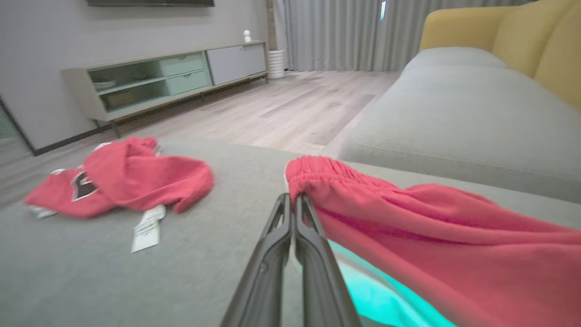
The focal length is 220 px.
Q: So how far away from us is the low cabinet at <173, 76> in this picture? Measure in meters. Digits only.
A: 1.852
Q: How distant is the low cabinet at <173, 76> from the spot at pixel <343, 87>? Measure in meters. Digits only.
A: 1.647
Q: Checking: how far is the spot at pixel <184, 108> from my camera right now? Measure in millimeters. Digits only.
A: 2215
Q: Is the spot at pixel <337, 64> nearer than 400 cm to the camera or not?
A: Yes
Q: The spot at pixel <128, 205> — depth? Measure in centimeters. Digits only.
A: 26.3
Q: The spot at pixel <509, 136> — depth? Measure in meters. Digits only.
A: 0.412
